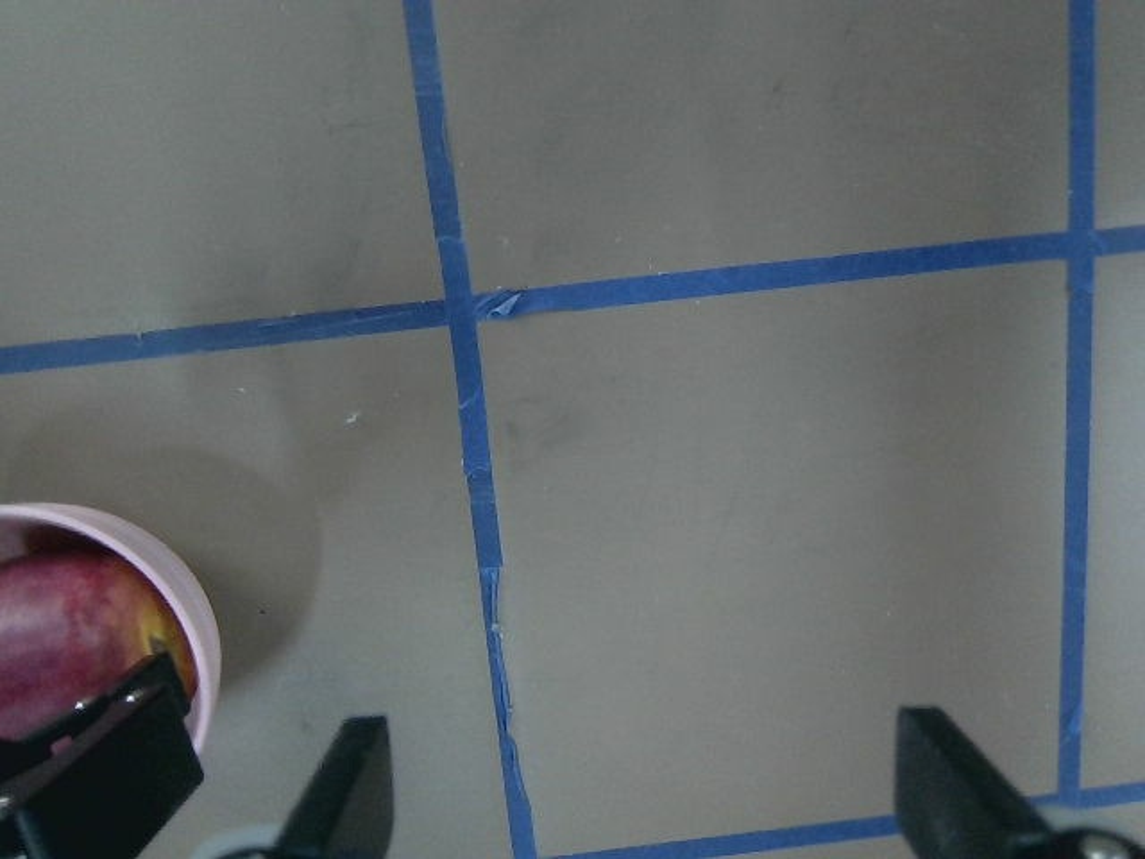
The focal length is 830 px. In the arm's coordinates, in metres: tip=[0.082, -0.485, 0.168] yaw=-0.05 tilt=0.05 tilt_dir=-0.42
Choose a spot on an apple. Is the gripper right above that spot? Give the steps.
Apple: at (84, 616)
Spot straight below the gripper: (590, 529)
Error right in the picture ≈ -0.164 m
Error up in the picture ≈ -0.009 m
Picture right, in the arm's axes = (cos(yaw), sin(yaw)) = (cos(-0.05), sin(-0.05)) = (0.999, -0.050)
Picture up, in the arm's axes = (-sin(yaw), cos(yaw)) = (0.050, 0.999)
Move = error right · picture right + error up · picture up = -0.164 · (0.999, -0.050) + (-0.009) · (0.050, 0.999) = (-0.164, -0.001) m
Target = tip + move = (0.082, -0.485) + (-0.164, -0.001) = (-0.082, -0.486) m
Length of the move = √((-0.164)² + (-0.001)²) = 0.164 m
Lined up (within 0.02 m)? 0.164 ≥ 0.02, so no
